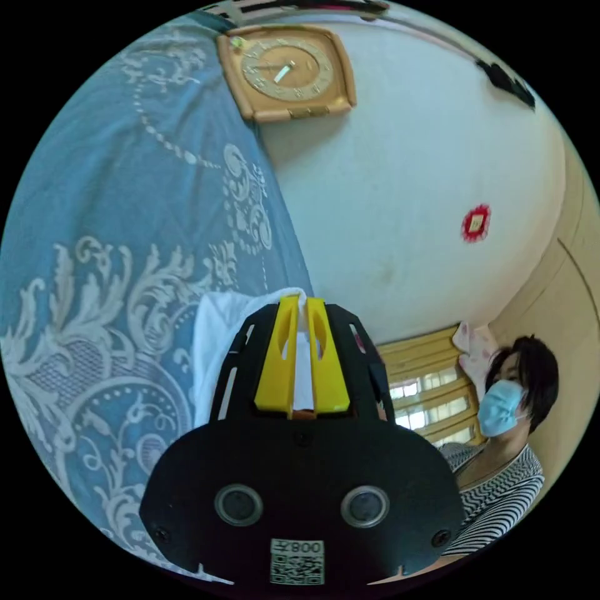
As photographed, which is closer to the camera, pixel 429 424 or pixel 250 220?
pixel 250 220

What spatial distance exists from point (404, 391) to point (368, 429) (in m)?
2.240

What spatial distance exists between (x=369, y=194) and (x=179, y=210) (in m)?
0.804

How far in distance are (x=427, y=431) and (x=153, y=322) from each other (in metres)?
2.401

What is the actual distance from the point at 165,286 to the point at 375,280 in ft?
3.983

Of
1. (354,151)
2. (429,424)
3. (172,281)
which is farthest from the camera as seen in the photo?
(429,424)

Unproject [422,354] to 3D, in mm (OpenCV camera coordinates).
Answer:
(1486, 610, 1822)

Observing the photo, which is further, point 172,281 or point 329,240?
point 329,240

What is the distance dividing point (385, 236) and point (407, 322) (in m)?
1.204

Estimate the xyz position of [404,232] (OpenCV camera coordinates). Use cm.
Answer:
(57.6, -40.4, 84.0)

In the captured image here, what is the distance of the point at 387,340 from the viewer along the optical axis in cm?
201.9

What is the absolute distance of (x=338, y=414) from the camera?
0.200 feet

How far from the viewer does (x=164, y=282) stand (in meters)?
0.125

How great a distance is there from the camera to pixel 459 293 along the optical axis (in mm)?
1300

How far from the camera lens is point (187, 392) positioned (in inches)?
4.93

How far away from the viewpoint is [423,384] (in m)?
1.653

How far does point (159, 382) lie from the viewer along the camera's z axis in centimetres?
10.0

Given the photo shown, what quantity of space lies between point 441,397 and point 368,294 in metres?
1.625

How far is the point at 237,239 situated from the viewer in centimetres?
27.7

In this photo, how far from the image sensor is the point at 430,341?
187.2cm

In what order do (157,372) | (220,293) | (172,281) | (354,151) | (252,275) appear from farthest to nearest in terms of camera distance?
(354,151), (252,275), (220,293), (172,281), (157,372)

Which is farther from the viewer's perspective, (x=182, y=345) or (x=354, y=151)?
(x=354, y=151)

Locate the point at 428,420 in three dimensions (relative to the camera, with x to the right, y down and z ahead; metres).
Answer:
(1.428, 1.307, 1.407)
